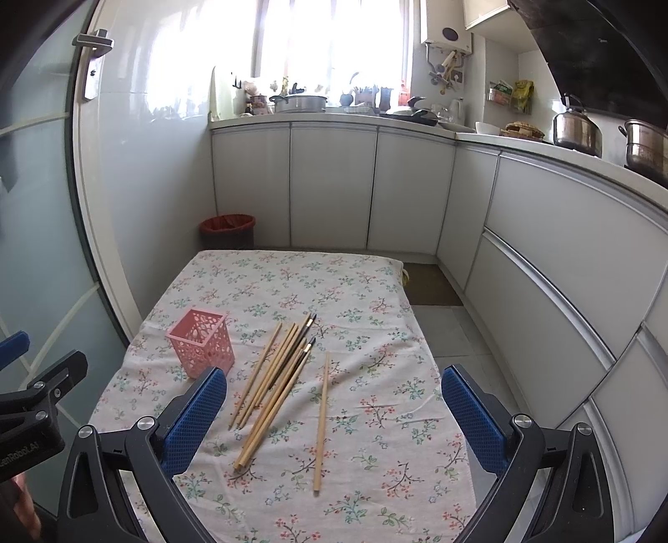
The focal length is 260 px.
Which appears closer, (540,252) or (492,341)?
(540,252)

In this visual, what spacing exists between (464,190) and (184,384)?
1.239m

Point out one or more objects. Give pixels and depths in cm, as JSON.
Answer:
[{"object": "bench", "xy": [376, 480], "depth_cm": 26.0}]

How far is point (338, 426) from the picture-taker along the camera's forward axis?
331 mm

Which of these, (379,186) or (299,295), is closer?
(299,295)

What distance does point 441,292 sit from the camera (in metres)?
1.213

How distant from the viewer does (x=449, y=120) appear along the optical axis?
1197 mm

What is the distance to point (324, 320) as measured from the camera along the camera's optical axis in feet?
1.725

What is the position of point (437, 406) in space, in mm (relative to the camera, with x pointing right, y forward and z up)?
(161, 357, -178)

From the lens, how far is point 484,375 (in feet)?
2.568

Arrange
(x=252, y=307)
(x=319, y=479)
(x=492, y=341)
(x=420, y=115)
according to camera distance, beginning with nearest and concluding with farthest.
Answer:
(x=319, y=479) → (x=252, y=307) → (x=492, y=341) → (x=420, y=115)

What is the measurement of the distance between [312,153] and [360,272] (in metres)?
0.720

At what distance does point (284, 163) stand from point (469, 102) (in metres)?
1.295

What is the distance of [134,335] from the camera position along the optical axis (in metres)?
0.484

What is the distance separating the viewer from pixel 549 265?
0.530 meters

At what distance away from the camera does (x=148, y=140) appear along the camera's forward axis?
552 millimetres

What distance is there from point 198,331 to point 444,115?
1695 mm

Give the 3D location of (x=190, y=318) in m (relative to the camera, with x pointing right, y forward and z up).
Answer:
(-0.238, 0.375, -0.041)
